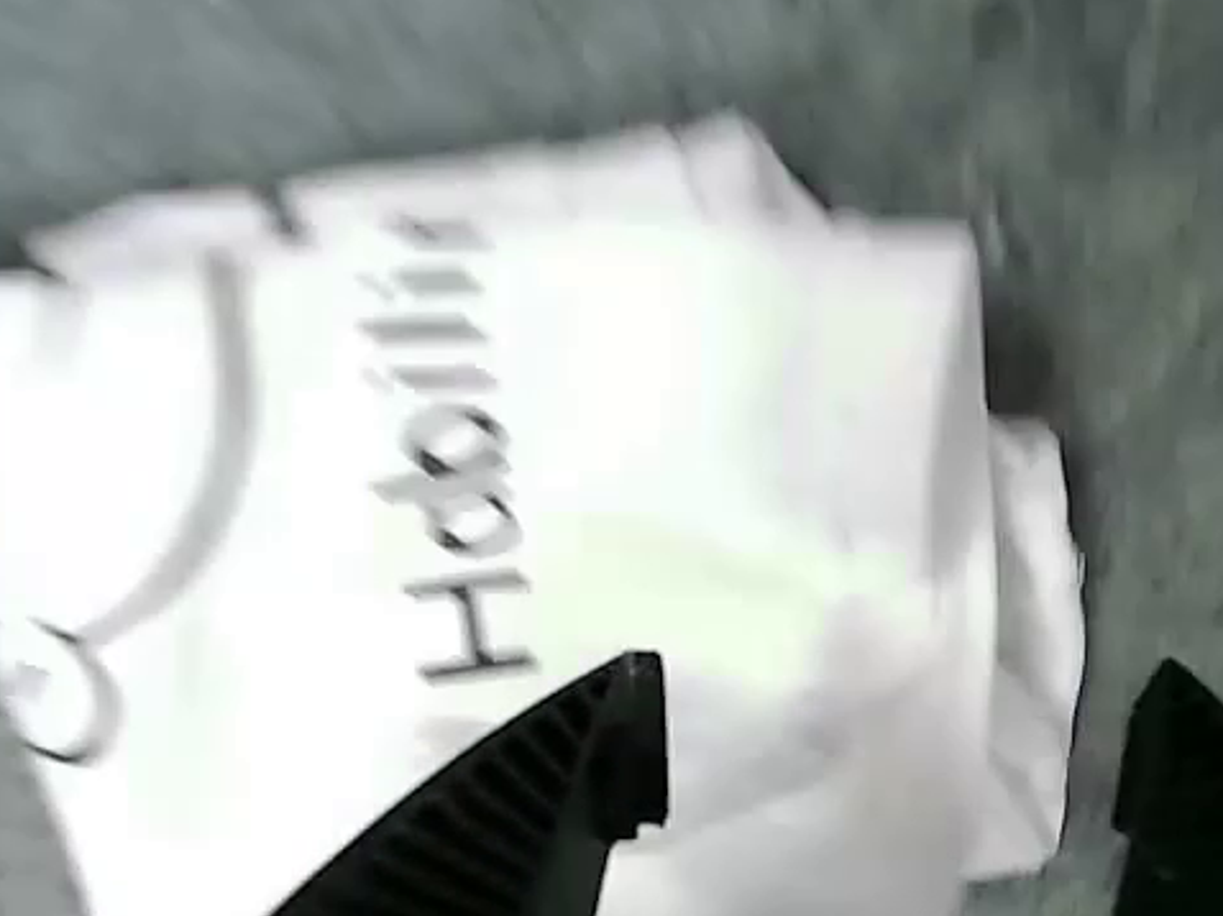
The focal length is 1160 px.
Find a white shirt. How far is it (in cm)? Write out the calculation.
Location: (561, 459)
Endpoints: (13, 721), (1080, 579)
Apparent size = sqrt((1080 - 13)^2 + (721 - 579)^2) = 1076 px
Actual size: about 18.6 cm
Depth = focal length * actual size / apparent size = 1160 * 18.6 / 1076 = 20.1 cm
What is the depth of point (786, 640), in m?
0.199
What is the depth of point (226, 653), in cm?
19.9
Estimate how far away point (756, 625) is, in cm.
19.8
